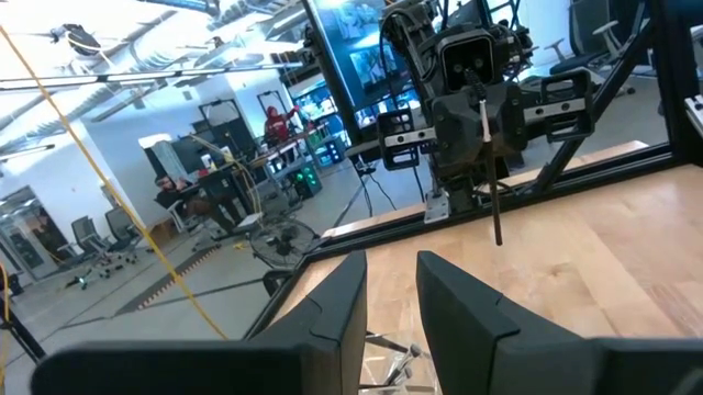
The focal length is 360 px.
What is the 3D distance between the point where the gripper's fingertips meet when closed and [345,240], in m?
0.721

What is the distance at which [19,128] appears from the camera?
4351mm

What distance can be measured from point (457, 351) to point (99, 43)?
16.463 ft

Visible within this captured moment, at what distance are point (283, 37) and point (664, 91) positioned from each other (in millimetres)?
5343

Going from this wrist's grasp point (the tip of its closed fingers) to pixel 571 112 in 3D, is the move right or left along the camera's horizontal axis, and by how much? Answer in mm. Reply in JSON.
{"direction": "right", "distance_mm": 173}

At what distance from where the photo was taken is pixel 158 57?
14.331 feet

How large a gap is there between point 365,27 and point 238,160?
154.14 inches

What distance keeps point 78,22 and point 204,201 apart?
2192mm

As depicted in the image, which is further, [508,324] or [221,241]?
[221,241]

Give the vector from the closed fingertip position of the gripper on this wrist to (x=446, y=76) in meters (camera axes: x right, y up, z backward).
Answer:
(0.075, 0.134, -0.217)

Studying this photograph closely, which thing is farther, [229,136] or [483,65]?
[229,136]

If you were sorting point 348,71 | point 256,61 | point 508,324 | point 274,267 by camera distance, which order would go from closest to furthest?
point 508,324 < point 348,71 < point 274,267 < point 256,61

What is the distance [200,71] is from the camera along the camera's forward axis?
489.3 cm

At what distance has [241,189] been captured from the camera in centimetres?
465.8

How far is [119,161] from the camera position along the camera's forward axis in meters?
4.735

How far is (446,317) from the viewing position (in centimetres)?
7.9

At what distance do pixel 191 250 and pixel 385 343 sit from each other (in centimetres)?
488.4

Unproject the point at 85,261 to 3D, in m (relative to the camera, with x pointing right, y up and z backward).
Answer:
(-3.772, -0.850, -4.930)

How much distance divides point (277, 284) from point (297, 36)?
521.4cm

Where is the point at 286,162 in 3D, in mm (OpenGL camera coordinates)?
(-951, 532, -4961)

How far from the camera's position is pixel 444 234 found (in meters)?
0.699

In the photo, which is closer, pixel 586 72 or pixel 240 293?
pixel 586 72

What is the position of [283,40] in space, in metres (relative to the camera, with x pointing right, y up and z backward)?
(-1.030, 2.357, -5.178)

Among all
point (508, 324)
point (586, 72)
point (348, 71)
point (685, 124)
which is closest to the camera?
point (508, 324)

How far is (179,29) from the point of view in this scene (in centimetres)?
430.8

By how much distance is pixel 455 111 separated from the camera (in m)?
0.289

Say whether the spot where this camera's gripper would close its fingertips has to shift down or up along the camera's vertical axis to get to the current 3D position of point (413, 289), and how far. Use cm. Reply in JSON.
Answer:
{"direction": "down", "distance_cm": 12.0}
